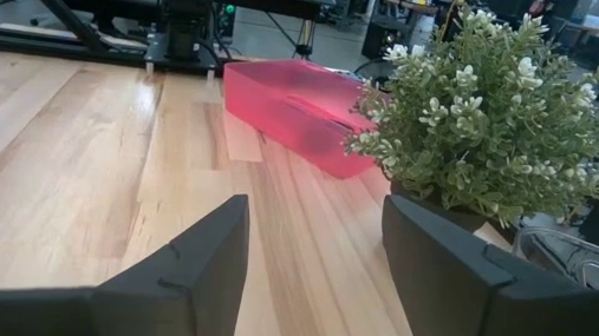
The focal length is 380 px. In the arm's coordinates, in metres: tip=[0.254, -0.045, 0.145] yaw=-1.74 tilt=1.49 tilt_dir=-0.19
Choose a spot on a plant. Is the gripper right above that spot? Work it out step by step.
Plant: pixel (490, 137)
Going straight down, the gripper lands: below the image
Error right in the image: about 0.120 m
Error up in the image: about 0.122 m
Image right, in the arm's axes = (cos(yaw), sin(yaw)) = (cos(-1.74), sin(-1.74)) = (-0.168, -0.986)
Image up, in the arm's axes = (-sin(yaw), cos(yaw)) = (0.986, -0.168)
Move = error right * image right + error up * image up = 0.120 * (-0.168, -0.986) + 0.122 * (0.986, -0.168) = (0.100, -0.139) m
Goal = tip + move = (0.254, -0.045) + (0.100, -0.139) = (0.354, -0.184) m
Distance to move = sqrt(0.100^2 + (-0.139)^2) = 0.171 m
Lined up (within 0.02 m)? 0.171 >= 0.02, so no
